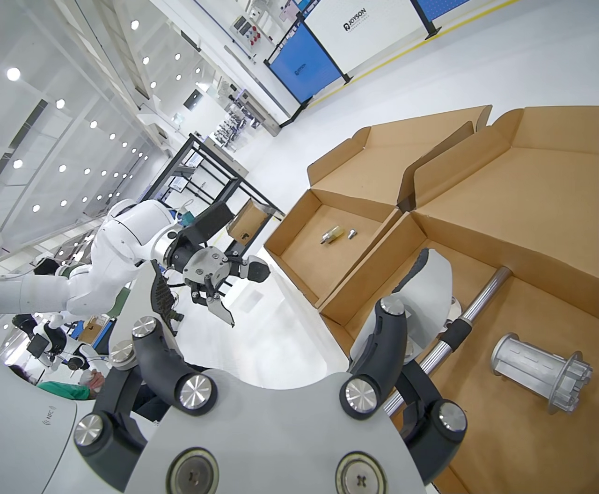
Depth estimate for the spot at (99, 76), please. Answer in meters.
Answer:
3.442
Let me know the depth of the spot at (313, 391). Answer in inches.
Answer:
2.3
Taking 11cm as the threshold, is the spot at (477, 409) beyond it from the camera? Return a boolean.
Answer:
true
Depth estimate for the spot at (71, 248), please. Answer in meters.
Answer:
4.267
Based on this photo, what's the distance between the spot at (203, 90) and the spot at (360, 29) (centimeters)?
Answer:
338.3
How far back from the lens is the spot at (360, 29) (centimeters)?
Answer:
260.6
